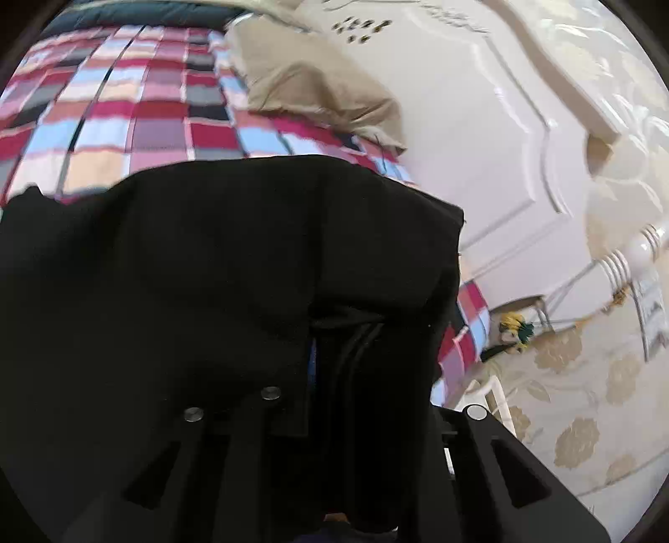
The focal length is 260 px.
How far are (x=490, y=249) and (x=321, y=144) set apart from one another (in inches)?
15.43

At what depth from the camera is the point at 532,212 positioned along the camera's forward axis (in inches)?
15.04

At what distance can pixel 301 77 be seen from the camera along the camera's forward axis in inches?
11.96

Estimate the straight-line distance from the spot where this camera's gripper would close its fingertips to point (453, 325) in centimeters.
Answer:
27.5

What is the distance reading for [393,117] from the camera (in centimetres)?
45.6

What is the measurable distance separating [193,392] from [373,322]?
0.087 metres

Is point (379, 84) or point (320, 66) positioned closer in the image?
point (320, 66)

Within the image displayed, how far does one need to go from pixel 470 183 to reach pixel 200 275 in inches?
21.09

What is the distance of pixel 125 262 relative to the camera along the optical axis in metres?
0.096

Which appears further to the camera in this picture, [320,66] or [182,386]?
[320,66]

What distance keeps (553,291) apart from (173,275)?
1.915ft

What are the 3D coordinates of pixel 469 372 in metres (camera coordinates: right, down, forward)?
(0.199, 0.137, 0.322)

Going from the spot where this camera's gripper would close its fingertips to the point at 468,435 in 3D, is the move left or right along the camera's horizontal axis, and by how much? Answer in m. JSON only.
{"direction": "right", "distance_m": 0.039}

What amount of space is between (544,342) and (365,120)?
0.609 m

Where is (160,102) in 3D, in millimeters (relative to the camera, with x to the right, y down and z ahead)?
(-217, -220, 203)

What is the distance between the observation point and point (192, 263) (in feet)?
0.332

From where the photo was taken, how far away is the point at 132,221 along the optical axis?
3.93 inches

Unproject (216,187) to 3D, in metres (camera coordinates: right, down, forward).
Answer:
(-0.058, -0.045, 0.110)

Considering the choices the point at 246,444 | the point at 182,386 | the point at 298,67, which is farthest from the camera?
the point at 298,67

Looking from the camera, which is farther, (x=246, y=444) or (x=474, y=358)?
(x=474, y=358)

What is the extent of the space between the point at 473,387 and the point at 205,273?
0.551 meters

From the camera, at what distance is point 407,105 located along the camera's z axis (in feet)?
1.679

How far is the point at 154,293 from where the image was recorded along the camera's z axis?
9.7 cm

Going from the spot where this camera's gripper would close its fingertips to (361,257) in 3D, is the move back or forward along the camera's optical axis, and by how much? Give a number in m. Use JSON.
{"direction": "back", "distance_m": 0.021}

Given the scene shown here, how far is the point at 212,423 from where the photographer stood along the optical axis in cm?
6.2

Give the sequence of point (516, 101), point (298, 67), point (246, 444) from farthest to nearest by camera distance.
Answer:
point (516, 101)
point (298, 67)
point (246, 444)

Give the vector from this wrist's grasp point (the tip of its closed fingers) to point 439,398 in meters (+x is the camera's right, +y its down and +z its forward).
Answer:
(0.122, 0.104, 0.127)
